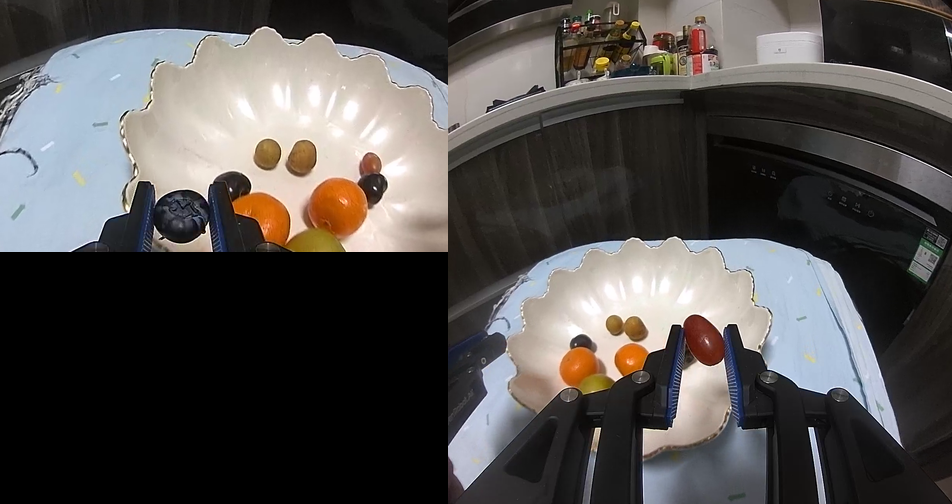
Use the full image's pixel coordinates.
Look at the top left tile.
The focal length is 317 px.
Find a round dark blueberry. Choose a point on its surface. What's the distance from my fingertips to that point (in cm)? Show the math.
Where the fingertips would meet: pixel (179, 193), depth ≈ 13.1 cm
Round dark blueberry: pixel (181, 217), depth ≈ 10.8 cm
Forward = object depth - fingertip depth = 10.8 - 13.1 = -2.3 cm
Right of the fingertips ≈ 0.1 cm
Down from the fingertips ≈ 0.3 cm
Total distance = √(forward² + right² + down²) = √((-2.3)² + 0.1² + 0.3²) = 2.3 cm
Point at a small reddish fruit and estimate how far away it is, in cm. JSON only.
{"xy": [371, 161], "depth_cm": 24.0}
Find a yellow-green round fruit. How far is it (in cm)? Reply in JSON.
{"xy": [319, 250], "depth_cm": 15.7}
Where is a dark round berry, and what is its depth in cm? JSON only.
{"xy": [373, 187], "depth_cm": 21.6}
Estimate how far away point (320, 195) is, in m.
0.198
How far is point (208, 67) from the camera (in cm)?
28.1
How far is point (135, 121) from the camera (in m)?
0.214
